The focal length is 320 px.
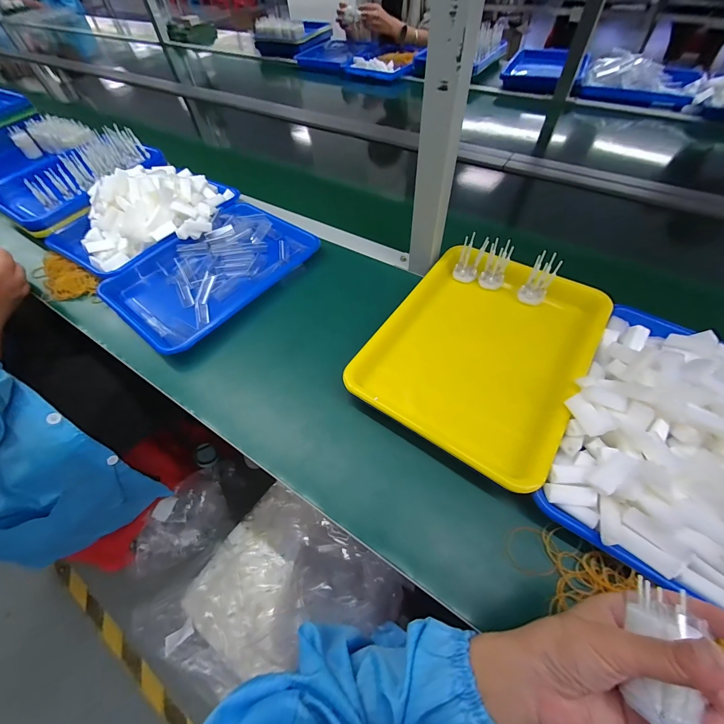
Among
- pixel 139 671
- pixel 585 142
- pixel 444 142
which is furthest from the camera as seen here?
pixel 585 142

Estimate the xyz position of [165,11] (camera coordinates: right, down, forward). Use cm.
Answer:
(-112.0, -200.1, 181.3)

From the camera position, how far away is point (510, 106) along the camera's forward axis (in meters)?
1.209

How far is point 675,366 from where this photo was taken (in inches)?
13.80

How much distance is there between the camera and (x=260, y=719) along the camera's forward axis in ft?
0.722

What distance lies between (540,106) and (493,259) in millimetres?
1078

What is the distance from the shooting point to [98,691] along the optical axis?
104.9 centimetres

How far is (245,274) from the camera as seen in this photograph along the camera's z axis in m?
0.583

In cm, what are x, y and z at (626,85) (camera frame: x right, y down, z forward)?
(92.3, -96.6, 110.9)

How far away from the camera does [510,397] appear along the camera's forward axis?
46.0 cm

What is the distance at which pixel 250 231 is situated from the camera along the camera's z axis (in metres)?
0.638

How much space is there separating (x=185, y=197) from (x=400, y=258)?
0.485 metres

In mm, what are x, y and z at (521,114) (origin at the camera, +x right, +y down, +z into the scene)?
(592, -921, 1180)

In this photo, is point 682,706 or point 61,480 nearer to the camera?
point 682,706

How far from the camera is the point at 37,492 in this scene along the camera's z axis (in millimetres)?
584

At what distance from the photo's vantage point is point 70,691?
39.72 inches

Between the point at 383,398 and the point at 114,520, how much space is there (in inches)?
29.96

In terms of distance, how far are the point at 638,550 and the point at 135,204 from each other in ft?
2.955

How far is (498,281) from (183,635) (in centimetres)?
105.1

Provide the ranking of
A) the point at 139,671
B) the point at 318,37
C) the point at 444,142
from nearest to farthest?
the point at 444,142, the point at 139,671, the point at 318,37

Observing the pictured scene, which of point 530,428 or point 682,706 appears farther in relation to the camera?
point 530,428

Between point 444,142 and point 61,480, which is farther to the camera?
point 61,480

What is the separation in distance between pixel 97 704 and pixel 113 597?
18.45 inches
